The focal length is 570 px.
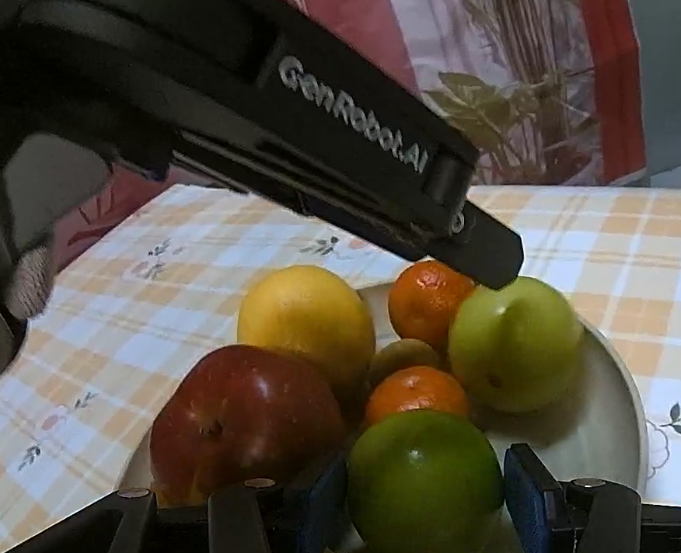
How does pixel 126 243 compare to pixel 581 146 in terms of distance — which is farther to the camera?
pixel 581 146

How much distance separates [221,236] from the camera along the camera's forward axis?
46.8 cm

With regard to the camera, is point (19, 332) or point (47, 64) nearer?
point (47, 64)

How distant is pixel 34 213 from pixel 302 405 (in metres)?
0.095

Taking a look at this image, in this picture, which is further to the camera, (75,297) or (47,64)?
(75,297)

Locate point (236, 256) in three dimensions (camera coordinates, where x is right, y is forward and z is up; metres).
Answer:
(-0.076, 0.422, 0.015)

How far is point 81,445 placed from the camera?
0.963ft

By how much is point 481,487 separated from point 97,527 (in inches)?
3.24

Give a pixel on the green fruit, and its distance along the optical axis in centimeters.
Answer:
(425,489), 11.8 centimeters

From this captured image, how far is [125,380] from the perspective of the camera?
33.2 cm

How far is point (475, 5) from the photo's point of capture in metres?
0.712

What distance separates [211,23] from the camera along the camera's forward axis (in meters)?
0.073

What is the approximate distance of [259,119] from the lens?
82mm

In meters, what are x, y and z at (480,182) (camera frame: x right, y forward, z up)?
(0.203, 0.834, 0.140)

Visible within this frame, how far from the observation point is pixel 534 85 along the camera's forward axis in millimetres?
778

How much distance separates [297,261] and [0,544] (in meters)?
0.252

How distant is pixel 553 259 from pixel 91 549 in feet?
0.849

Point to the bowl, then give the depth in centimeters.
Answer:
[600, 400], 17.6 centimeters

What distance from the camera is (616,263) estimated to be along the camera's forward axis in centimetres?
26.1
